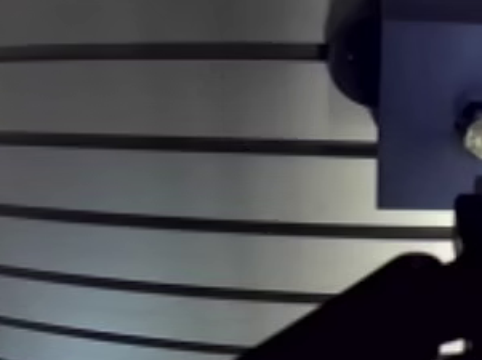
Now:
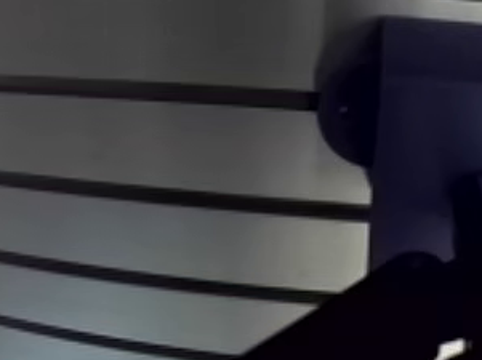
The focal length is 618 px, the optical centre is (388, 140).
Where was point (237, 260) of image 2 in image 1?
[259, 199]
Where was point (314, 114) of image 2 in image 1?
[325, 63]
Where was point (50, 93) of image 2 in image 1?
[86, 59]
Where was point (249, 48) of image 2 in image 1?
[265, 9]
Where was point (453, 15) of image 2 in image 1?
out of view
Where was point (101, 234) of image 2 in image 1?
[135, 184]
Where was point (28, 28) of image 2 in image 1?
[64, 1]
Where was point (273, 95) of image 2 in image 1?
[287, 49]
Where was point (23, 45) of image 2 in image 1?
[60, 17]
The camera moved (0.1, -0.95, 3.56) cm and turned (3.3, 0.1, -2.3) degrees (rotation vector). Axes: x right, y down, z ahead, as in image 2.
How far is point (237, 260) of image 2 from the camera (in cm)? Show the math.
Same point in image 1: (259, 199)
Lens distortion: too large to triangulate
Depth ≈ 27.5 cm
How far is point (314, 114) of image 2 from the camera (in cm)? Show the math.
Same point in image 1: (325, 63)
Lens distortion: small
Corrected for the turn = (325, 63) rotated by (-3.3, -0.1, 2.3) degrees = (327, 96)
Shift in y = 96 - 114 = -18 px
Pixels from centre = 96 - 140 = -44 px
Depth = (focal length · move down - pixels from centre · move ahead) / shift = (618 · (-0.95) - (-44) · 3.56) / (-18) = (-587.1 - (-156.64)) / (-18) = -430.46 / (-18) = 23.9 cm
